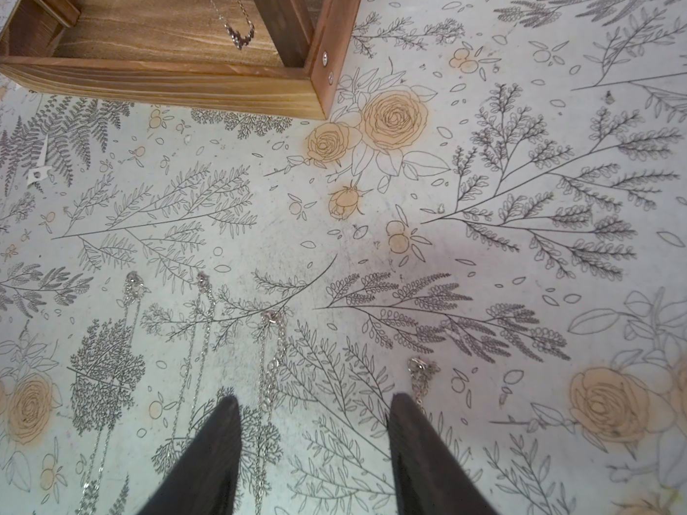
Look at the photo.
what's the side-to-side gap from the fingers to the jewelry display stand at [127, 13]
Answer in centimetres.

left by 16.4 cm

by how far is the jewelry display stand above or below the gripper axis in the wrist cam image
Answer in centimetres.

up by 11.9 cm

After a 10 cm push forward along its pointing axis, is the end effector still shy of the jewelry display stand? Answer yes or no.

yes

